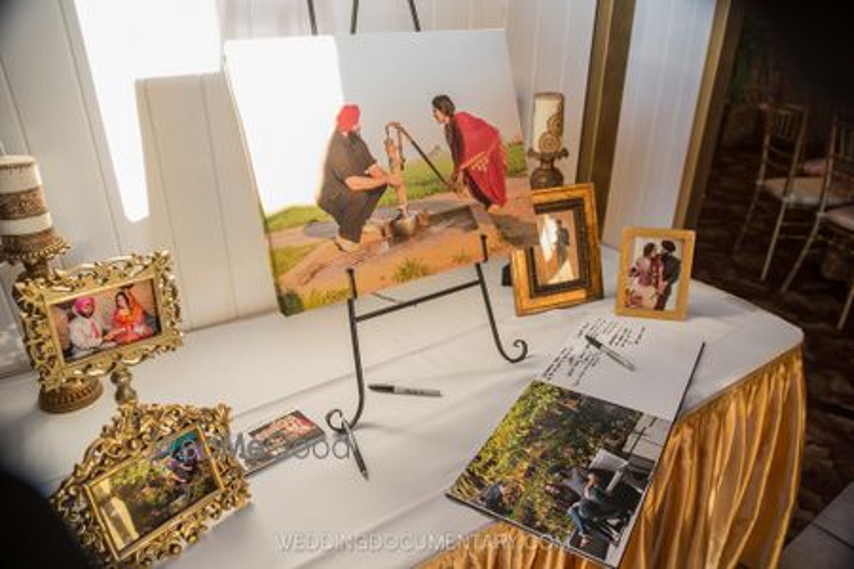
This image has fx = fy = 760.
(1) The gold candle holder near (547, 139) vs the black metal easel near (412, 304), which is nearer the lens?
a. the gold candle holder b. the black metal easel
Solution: b.
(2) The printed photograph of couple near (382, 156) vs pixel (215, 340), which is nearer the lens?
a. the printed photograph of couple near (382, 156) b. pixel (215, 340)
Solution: a.
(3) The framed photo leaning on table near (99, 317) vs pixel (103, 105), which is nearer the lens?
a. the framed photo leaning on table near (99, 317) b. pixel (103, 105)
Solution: a.
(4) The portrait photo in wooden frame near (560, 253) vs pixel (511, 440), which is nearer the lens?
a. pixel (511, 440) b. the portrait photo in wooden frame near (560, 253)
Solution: a.
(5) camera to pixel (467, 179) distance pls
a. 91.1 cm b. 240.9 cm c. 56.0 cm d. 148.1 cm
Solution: d.
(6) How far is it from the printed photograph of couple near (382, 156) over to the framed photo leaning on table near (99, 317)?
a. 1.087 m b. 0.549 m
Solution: b.
